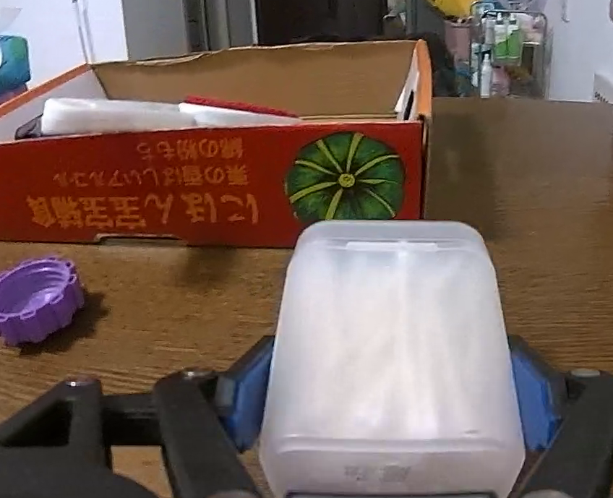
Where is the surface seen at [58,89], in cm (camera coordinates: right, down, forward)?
(-23.2, -14.0, 44.2)

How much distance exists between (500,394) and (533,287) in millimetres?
153

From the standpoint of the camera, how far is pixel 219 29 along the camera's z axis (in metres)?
3.784

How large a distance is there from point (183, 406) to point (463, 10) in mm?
2495

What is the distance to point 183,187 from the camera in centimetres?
27.9

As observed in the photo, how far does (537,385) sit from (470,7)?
7.338 ft

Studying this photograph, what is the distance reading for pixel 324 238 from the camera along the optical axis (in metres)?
0.145

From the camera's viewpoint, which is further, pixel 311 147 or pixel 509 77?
pixel 509 77

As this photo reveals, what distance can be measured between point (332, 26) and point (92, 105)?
4.631 meters

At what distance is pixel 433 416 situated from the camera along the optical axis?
0.100m

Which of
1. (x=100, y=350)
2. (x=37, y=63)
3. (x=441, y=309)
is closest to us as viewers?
(x=441, y=309)

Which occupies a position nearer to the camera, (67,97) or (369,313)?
(369,313)

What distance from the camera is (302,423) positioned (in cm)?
10.2

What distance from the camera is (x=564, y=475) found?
2.36 inches

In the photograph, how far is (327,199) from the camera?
0.880ft

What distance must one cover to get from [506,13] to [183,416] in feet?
6.325

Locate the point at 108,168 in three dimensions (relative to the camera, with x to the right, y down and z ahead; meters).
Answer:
(-0.110, -0.043, 0.281)

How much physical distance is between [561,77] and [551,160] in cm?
146.9

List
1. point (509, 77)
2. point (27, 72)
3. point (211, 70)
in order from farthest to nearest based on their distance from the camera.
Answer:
point (509, 77) > point (27, 72) > point (211, 70)

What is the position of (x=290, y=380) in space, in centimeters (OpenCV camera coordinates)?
(-0.4, 2.7, 11.0)

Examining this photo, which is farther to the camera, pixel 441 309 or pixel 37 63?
pixel 37 63

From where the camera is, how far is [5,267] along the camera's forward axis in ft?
0.993

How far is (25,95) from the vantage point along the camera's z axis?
0.402m
